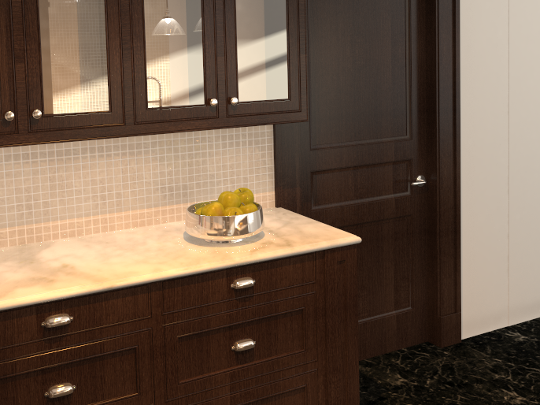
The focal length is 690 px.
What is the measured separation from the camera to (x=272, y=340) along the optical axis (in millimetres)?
2718

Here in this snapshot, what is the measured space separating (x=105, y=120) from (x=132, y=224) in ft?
1.94

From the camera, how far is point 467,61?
3.77m

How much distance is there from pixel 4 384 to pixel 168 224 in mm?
994

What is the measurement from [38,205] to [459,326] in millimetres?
2426

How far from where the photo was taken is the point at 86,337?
234 cm

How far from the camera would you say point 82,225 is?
2.88 metres

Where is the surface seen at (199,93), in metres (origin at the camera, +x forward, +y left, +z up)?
(2.70, 0.28, 0.43)

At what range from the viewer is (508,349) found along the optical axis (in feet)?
13.0

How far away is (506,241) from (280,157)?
5.38 feet

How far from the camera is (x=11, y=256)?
2.62 metres

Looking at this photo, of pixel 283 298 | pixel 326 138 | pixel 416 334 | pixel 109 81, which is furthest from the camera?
pixel 416 334

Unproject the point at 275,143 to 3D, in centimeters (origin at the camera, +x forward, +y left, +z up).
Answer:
(324, -3, 27)

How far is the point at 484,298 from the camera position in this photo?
4.12 meters

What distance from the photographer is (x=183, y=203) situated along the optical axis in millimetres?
3081

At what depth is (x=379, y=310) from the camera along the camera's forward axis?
153 inches

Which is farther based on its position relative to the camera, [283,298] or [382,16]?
[382,16]

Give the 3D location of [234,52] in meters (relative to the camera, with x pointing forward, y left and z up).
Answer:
(2.74, 0.14, 0.60)

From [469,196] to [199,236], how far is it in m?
1.87

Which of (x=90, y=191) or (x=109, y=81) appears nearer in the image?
(x=109, y=81)

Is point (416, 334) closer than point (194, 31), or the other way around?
point (194, 31)

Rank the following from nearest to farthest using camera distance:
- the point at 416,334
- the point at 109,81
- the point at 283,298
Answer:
the point at 109,81, the point at 283,298, the point at 416,334

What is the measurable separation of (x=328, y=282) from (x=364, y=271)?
104cm
